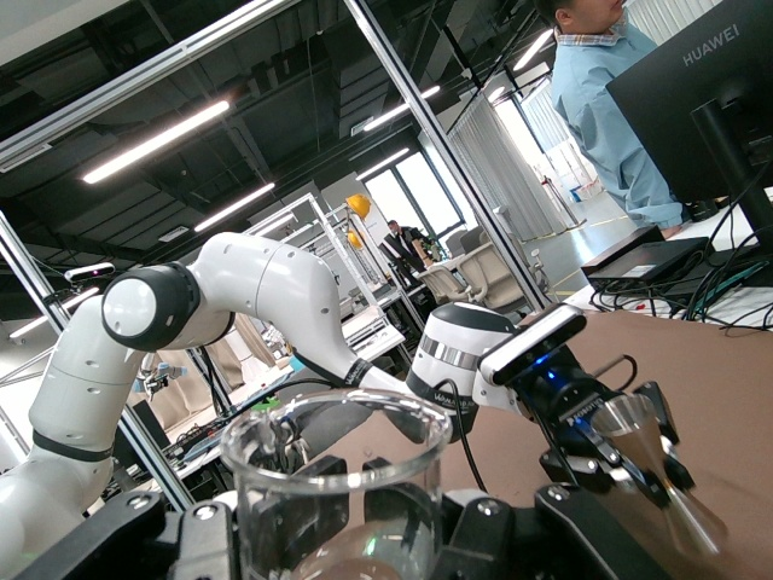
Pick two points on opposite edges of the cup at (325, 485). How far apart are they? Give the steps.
Actual size ≈ 4.9 cm
Edges: (236, 485), (439, 485)
Apparent size = 439 − 236 = 203 px
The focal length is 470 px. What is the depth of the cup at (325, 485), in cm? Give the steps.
Depth = focal length × actual size ÷ apparent size = 470 × 4.9 ÷ 203 = 11.3 cm
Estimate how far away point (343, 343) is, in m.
0.57
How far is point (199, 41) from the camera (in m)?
1.25
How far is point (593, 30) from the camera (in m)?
1.32
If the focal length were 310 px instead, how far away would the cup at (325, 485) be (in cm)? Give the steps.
Depth = focal length × actual size ÷ apparent size = 310 × 4.9 ÷ 203 = 7.5 cm
